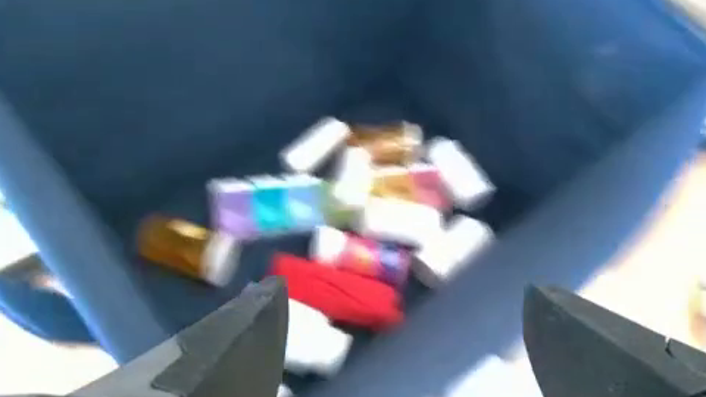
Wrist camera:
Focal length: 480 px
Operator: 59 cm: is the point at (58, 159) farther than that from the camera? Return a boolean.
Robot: false
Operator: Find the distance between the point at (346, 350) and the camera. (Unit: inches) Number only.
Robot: 15.6
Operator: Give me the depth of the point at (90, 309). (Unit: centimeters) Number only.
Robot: 15.9
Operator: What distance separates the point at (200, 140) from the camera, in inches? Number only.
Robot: 16.2
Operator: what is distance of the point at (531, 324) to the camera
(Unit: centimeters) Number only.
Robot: 10.0
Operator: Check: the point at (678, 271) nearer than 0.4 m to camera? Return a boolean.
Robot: false
